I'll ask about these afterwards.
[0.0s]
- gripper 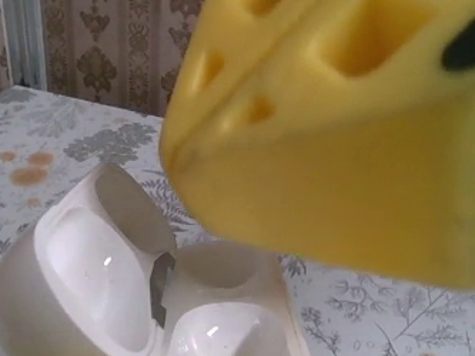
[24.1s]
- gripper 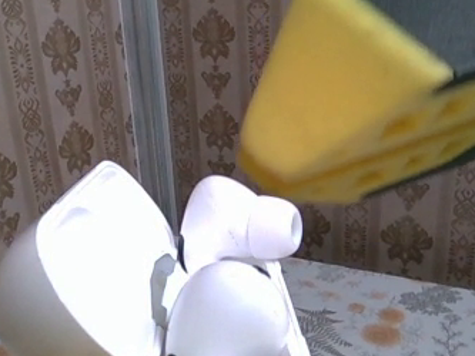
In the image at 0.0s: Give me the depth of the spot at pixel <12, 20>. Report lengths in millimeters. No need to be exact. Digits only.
820
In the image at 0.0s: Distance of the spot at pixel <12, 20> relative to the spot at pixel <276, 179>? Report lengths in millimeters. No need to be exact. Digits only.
863
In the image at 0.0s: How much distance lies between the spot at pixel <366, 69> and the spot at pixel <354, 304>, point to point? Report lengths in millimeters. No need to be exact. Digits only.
441
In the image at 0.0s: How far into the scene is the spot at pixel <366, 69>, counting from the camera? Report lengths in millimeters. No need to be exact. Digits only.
65
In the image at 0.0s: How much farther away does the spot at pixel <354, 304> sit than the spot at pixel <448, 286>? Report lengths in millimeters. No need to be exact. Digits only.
411
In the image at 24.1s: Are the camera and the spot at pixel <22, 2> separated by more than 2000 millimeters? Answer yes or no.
No.
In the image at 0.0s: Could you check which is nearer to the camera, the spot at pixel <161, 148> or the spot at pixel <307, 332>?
spot at pixel <161, 148>
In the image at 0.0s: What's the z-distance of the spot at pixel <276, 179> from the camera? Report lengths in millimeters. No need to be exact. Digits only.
62
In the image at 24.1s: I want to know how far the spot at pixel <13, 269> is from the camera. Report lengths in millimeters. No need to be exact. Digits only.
72
